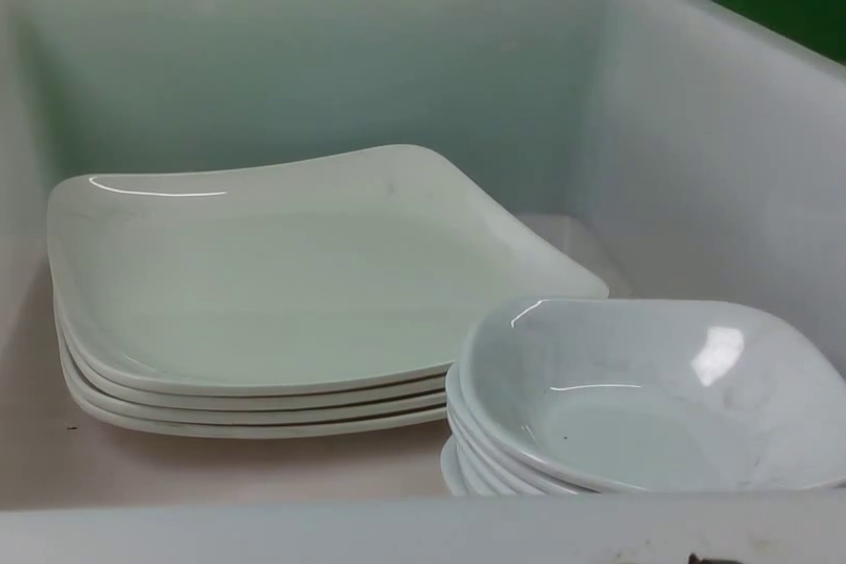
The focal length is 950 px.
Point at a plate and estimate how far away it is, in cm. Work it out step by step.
Location: (295, 277)
Edge pixels: (59, 298), (556, 249)
Span in the image = sqrt((556 - 59)^2 + (298 - 249)^2) = 499 px
Actual span: about 23.3 cm
Depth = focal length * actual span / span in the image = 950 * 23.3 / 499 = 44.4 cm
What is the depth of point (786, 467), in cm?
29.7
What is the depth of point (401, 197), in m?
0.541
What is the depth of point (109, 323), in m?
0.433
